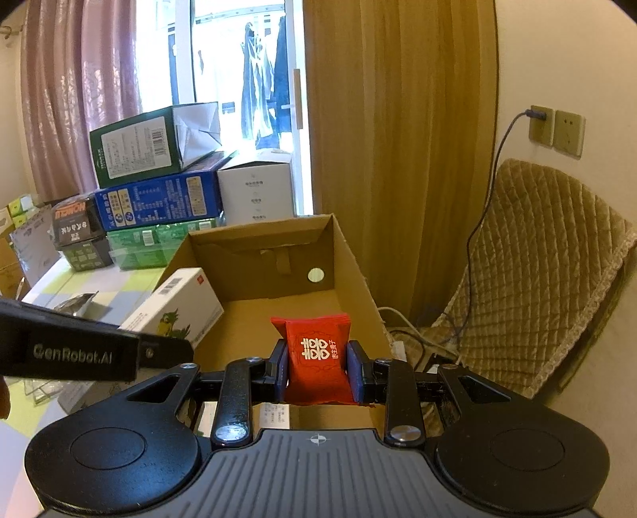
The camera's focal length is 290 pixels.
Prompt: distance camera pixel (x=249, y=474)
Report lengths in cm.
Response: 4.5

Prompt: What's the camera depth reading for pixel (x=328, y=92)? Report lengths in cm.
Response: 57.0

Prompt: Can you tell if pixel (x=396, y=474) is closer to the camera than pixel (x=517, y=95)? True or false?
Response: True.

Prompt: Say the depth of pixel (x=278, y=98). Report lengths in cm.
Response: 176.3

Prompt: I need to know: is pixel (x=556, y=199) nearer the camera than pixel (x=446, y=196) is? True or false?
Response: True.

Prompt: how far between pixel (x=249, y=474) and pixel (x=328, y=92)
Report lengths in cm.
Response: 68.6

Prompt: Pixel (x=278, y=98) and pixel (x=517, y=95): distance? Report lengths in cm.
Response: 165.6

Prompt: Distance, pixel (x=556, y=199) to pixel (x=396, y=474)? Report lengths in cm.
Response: 60.5

